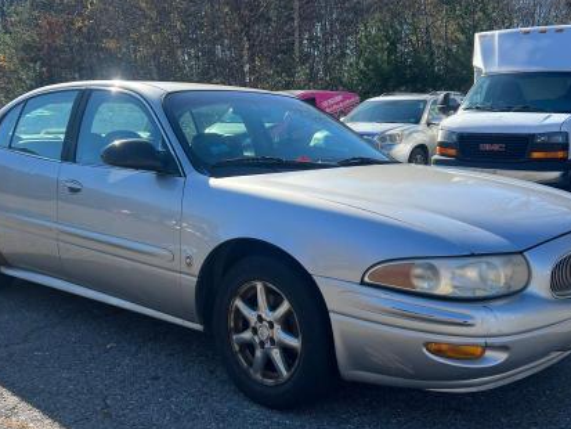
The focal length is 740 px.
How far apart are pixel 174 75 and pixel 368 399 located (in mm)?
23866

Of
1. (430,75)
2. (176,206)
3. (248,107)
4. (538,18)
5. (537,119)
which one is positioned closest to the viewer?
(176,206)

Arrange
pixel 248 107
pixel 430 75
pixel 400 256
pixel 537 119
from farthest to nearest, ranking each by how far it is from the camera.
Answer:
1. pixel 430 75
2. pixel 537 119
3. pixel 248 107
4. pixel 400 256

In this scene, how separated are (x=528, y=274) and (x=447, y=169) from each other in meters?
1.60

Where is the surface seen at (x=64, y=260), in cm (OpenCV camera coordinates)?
(-138, 29, 466)

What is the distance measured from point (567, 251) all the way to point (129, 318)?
293 centimetres

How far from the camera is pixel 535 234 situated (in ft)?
10.6

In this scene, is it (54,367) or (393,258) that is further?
(54,367)

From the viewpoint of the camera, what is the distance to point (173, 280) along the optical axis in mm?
3907

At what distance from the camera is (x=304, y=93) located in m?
14.9

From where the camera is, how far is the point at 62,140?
4782 mm

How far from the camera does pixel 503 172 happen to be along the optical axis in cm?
988

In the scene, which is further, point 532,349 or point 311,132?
point 311,132

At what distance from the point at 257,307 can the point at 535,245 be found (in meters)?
1.30

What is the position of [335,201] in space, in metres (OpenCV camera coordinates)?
(0.23, -0.06, 3.41)

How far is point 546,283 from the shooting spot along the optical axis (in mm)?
3131

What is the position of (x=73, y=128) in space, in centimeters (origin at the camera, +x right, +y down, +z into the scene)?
(-134, -55, 474)

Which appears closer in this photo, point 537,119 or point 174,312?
point 174,312

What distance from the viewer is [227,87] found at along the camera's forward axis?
5011 mm

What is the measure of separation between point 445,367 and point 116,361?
6.71 ft

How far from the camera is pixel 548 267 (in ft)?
10.3

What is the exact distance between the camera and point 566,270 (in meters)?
3.28

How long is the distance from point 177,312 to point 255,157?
0.96 metres
